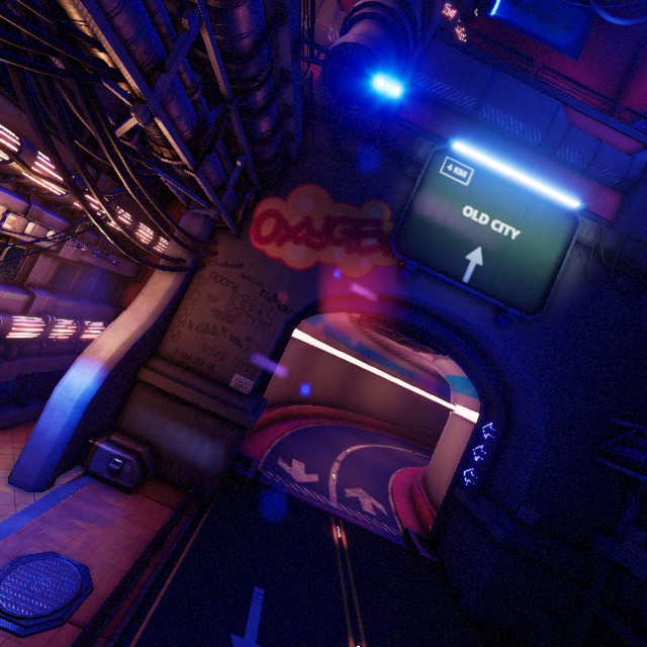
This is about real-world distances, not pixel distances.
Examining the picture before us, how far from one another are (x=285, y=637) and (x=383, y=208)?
16.1 meters

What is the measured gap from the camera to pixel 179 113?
7562 millimetres

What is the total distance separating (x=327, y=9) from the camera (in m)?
16.9

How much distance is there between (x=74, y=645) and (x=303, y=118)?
58.2 feet

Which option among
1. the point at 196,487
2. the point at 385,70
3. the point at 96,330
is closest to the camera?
the point at 385,70

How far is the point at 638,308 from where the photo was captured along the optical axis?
15.6 meters

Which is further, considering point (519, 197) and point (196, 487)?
point (519, 197)

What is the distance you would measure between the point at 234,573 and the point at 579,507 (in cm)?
1542

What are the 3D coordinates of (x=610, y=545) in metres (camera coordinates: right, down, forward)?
(12.44, 9.63, 14.04)

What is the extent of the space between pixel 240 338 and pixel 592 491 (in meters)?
17.8

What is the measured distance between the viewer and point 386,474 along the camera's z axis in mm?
29641

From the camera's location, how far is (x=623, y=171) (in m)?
17.4

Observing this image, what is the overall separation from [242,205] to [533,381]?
15.3 metres

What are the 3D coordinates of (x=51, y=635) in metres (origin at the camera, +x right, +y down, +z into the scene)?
(-5.75, 6.59, 6.83)

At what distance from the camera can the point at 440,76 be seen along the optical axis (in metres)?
17.1

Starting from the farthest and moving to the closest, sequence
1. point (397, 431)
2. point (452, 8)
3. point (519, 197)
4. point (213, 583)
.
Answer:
point (397, 431), point (452, 8), point (519, 197), point (213, 583)

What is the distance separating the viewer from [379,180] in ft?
49.8

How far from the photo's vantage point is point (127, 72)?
5.48 m

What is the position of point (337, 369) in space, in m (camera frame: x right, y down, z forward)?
(1.73, 5.82, 40.91)

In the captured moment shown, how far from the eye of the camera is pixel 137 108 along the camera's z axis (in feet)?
20.1

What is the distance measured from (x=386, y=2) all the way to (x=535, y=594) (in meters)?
24.4

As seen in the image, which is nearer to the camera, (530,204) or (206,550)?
(206,550)

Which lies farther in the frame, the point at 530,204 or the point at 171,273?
the point at 530,204
